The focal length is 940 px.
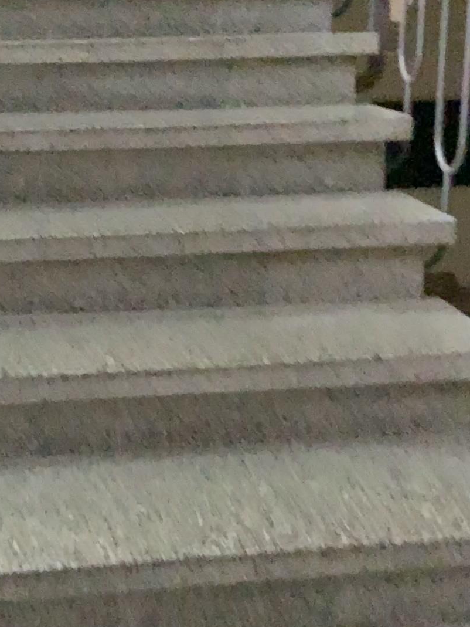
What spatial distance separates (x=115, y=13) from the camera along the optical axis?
244cm

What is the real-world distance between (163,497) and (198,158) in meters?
0.84

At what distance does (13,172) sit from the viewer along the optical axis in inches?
77.0

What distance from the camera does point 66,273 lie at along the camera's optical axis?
5.69ft

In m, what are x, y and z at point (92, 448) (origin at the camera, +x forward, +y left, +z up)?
(1.53, 0.23, -0.22)

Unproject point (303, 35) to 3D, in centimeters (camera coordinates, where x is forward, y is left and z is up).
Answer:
(231, -17, 68)

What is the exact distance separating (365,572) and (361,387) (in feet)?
1.13

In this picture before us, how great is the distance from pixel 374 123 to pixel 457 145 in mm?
230

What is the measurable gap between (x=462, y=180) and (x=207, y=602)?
1.02 metres

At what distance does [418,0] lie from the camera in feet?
6.34

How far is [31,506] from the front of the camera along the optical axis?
138cm

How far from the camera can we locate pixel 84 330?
1.67 meters

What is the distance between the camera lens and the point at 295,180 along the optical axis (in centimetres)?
203

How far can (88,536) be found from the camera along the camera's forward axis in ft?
4.19

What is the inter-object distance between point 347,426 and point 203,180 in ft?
2.25

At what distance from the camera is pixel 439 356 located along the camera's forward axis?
1.61m

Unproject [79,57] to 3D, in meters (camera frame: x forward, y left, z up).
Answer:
(2.20, 0.37, 0.60)
